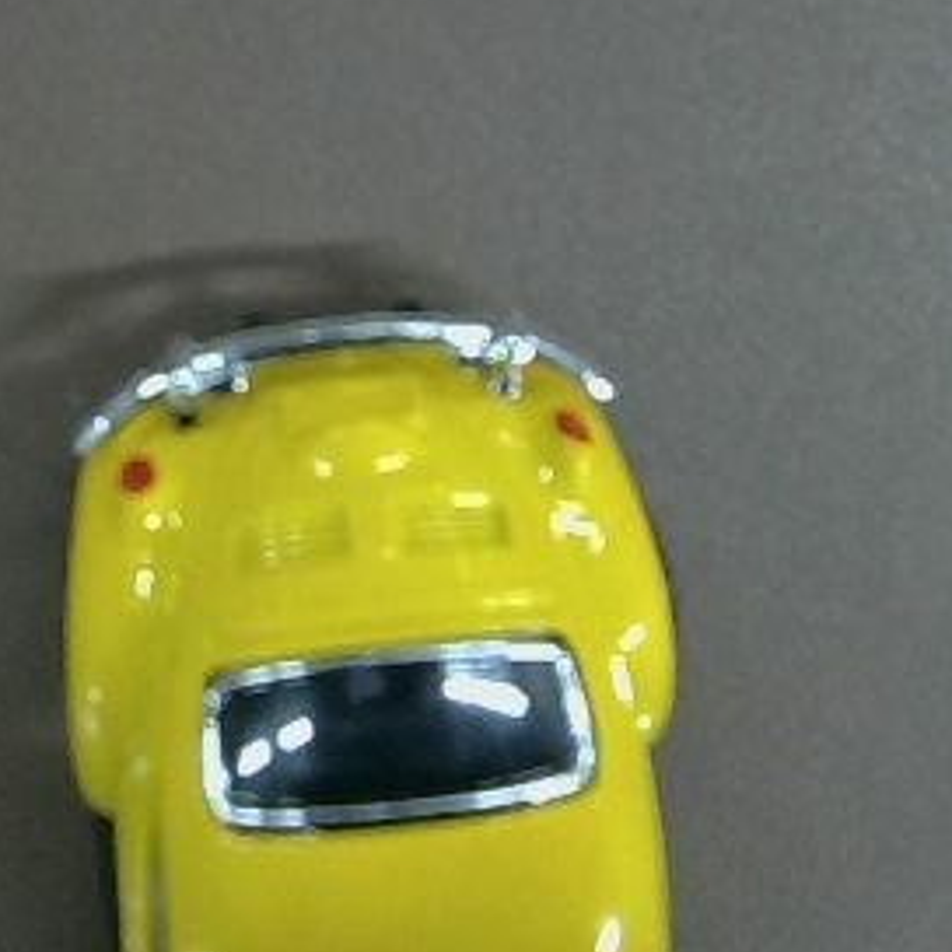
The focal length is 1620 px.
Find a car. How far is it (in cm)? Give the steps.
Pixel: (372, 649)
Opposite edges: (68, 722), (670, 713)
Size in the image = sqrt((670 - 68)^2 + (722 - 713)^2) = 602 px
Actual size ≈ 4.3 cm
Depth = focal length * actual size / size in the image = 1620 * 4.3 / 602 = 11.6 cm
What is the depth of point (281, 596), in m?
0.111
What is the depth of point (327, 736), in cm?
10.7
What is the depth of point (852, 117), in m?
0.134
